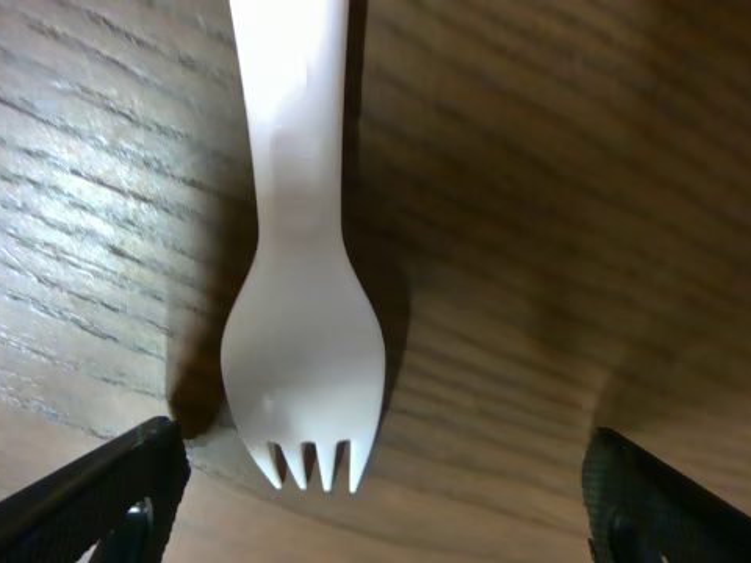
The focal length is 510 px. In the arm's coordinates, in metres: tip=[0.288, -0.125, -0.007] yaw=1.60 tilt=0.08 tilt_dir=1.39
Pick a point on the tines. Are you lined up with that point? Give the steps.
Tines: at (307, 455)
Going straight down, the gripper lands at: (375, 455)
Gap right in the image ≈ -0.013 m
Gap up in the image ≈ -0.002 m
Image right, in the arm's axes = (cos(yaw), sin(yaw)) = (cos(1.60), sin(1.60)) = (-0.029, 1.000)
Image up, in the arm's axes = (-sin(yaw), cos(yaw)) = (-1.000, -0.029)
Move = gap right · image right + gap up · image up = -0.013 · (-0.029, 1.000) + (-0.002) · (-1.000, -0.029) = (0.002, -0.013) m
Target = tip + move = (0.288, -0.125) + (0.002, -0.013) = (0.290, -0.138) m
Distance to move = √(0.002² + (-0.013)²) = 0.013 m
Lined up (within 0.02 m)? 0.013 < 0.02, so yes
